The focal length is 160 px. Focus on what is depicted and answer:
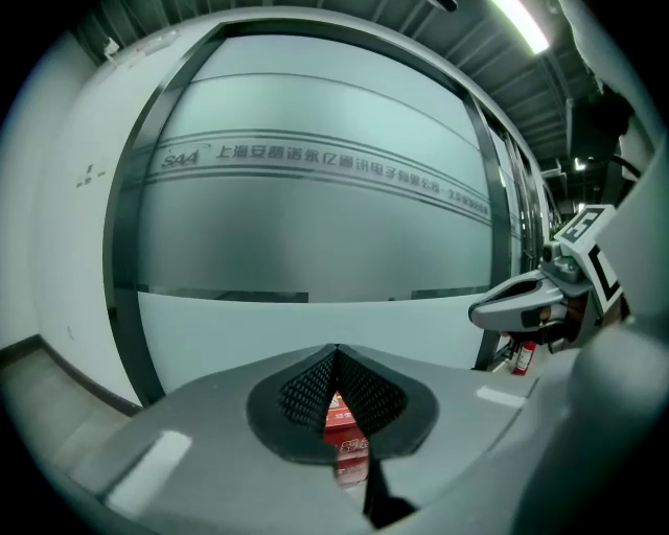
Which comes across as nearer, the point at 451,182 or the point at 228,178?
the point at 228,178

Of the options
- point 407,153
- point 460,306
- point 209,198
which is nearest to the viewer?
point 209,198

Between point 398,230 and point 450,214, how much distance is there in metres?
0.358

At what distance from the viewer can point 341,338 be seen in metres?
0.593

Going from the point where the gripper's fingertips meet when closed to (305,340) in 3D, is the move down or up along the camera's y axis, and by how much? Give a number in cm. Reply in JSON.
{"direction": "down", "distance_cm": 22.7}

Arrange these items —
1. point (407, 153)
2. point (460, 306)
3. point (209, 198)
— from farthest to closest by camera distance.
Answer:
point (460, 306) > point (407, 153) > point (209, 198)

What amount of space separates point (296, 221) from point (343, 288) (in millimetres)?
297

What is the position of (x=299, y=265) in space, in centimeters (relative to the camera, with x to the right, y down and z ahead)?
(-12.1, -0.1, 53.8)

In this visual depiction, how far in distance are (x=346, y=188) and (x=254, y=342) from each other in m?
0.670

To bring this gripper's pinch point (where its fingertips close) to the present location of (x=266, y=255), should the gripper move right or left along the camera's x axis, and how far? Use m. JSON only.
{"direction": "left", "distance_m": 0.240}

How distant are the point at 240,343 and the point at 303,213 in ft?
1.736

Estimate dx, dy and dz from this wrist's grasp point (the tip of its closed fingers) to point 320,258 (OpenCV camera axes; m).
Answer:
(-0.058, -0.081, 0.442)

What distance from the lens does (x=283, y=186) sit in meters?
0.505

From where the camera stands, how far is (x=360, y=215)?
22.65 inches

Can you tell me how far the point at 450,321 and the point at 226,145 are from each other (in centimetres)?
132.7

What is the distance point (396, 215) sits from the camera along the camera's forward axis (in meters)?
0.612

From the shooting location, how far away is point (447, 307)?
0.721 meters

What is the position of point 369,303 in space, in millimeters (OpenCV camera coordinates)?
(139, 148, 609)

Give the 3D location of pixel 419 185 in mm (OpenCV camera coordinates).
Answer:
(395, -376, 634)

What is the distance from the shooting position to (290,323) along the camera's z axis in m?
0.543

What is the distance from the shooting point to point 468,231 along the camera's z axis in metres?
0.735

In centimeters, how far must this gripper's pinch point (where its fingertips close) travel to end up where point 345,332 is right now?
53.1

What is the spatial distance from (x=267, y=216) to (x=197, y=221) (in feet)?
0.858

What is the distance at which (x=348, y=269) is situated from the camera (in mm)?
579

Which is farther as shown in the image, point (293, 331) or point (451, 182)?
point (451, 182)

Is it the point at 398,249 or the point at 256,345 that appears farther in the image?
the point at 398,249

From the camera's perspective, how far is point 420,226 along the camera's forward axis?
2.117 ft
